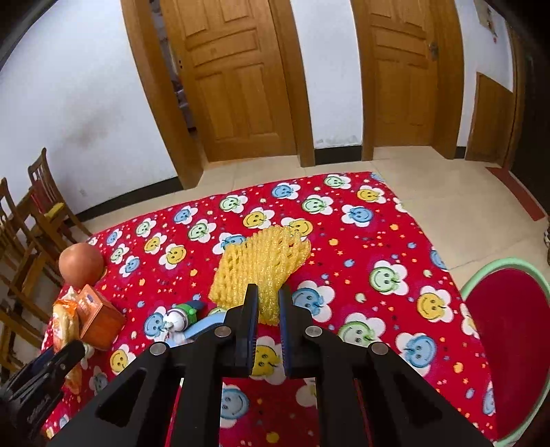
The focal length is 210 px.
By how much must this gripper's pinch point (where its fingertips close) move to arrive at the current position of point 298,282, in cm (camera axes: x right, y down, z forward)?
(2.4, 0.5, 5.1)

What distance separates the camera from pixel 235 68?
111.1 centimetres

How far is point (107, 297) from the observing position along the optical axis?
20.1 cm

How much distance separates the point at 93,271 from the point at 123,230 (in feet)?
0.311

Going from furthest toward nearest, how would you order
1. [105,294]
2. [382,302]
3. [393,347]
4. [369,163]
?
[369,163]
[105,294]
[382,302]
[393,347]

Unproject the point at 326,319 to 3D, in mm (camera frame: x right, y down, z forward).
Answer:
(43, 65, 151)

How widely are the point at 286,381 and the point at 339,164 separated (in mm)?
1455

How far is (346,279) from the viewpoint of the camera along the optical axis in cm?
17.4

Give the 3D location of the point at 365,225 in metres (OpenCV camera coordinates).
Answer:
(0.102, -0.011, 0.212)

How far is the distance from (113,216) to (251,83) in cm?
156.6

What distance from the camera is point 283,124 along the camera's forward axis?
136.7cm

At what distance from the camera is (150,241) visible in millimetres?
260

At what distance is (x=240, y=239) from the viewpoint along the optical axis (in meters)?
0.230

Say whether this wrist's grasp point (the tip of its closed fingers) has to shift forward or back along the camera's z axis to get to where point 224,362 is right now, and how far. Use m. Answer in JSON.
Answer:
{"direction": "back", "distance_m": 0.066}

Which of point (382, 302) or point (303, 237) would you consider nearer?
point (382, 302)

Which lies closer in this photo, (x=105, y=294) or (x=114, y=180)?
(x=105, y=294)

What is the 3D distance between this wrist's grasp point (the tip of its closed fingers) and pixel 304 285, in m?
0.056

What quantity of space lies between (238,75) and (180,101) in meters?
0.590

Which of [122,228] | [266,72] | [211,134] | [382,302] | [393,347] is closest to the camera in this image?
[393,347]

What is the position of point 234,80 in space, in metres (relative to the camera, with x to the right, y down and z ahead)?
(-0.247, -1.077, 1.183)

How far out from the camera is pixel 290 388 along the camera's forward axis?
119 mm

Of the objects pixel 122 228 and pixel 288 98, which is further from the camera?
pixel 288 98

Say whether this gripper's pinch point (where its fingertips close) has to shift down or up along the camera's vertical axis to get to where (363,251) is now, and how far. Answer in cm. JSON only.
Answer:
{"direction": "up", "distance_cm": 2.1}

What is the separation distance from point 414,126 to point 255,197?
1.850 meters

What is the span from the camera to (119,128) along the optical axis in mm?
1069

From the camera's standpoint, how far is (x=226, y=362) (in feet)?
0.206

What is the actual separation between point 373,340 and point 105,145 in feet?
5.991
